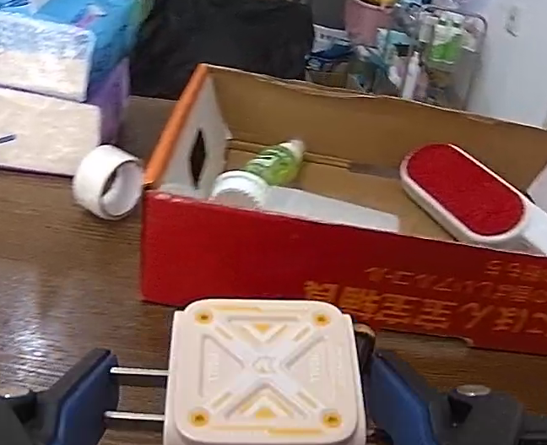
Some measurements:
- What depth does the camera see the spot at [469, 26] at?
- 191.7 centimeters from the camera.
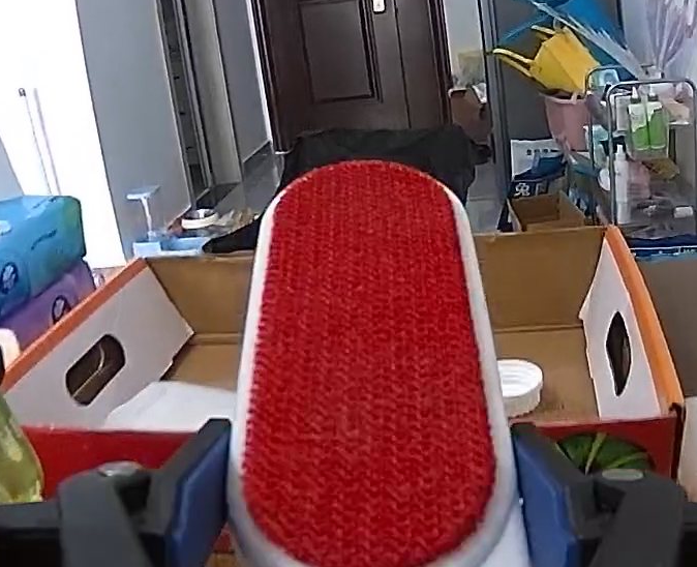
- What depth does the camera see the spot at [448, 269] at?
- 15.9 centimeters from the camera.
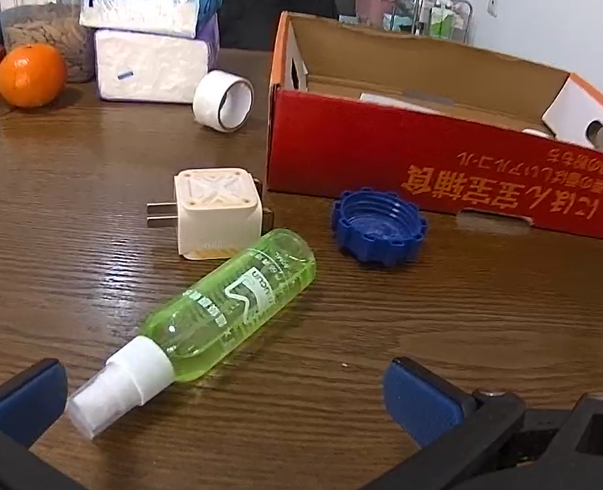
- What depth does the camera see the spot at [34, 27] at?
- 39.0 centimeters from the camera.
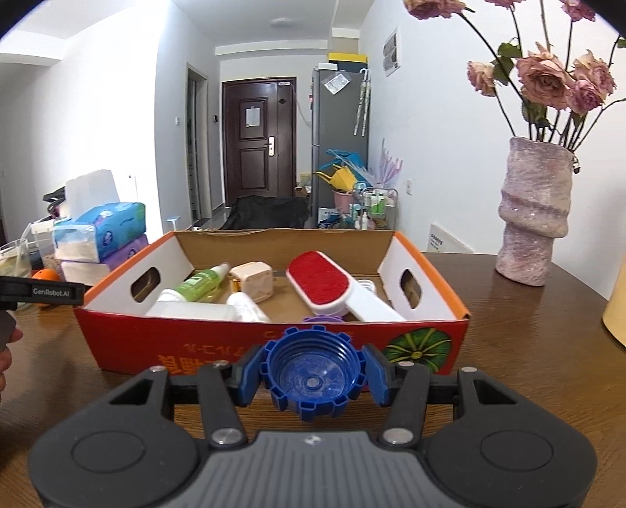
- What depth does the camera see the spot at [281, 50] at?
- 333.5 centimeters from the camera.
